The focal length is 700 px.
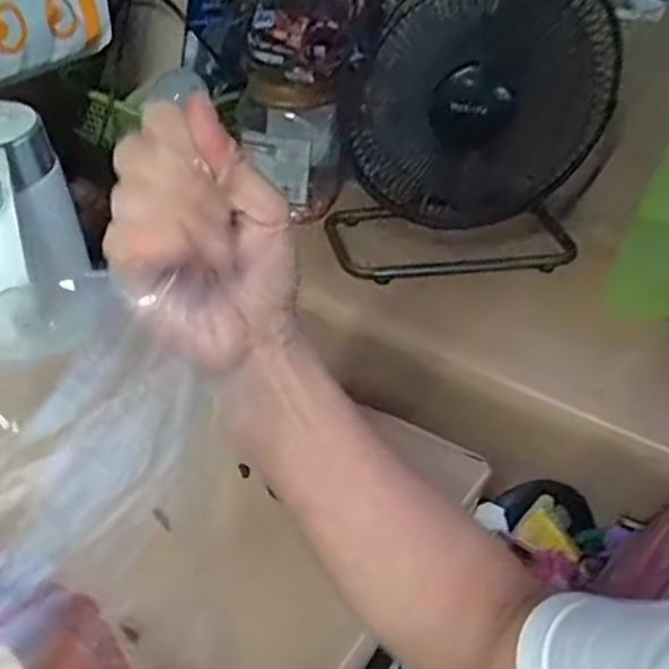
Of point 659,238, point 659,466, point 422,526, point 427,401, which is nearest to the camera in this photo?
point 422,526

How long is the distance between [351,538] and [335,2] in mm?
728

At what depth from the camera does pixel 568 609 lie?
1.149ft

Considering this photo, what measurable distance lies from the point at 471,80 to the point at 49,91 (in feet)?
1.80

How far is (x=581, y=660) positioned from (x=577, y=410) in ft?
1.55

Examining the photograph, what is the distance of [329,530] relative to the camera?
1.212ft

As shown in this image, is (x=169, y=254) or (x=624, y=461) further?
(x=624, y=461)

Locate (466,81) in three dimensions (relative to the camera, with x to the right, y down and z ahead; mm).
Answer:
(130, -262, 851)

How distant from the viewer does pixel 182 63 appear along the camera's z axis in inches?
40.68

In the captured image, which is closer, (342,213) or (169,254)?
(169,254)

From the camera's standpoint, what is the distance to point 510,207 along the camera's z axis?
0.99 meters

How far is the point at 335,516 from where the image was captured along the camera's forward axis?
14.43 inches

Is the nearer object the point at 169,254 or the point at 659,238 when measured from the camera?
the point at 169,254

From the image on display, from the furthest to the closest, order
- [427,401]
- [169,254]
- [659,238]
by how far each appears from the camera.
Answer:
[659,238] > [427,401] > [169,254]

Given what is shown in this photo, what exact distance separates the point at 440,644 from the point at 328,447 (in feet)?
0.42

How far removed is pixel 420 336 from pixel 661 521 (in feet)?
1.04

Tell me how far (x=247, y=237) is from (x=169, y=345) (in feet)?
0.20

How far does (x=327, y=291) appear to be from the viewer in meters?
0.84

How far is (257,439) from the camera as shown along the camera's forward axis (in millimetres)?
355

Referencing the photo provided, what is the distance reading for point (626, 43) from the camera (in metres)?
0.96

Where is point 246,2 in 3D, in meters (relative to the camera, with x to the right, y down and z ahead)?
(-0.118, -0.397, 0.932)

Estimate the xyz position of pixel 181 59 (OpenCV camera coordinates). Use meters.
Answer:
(-0.222, -0.375, 1.028)

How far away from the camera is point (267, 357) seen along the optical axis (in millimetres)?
336
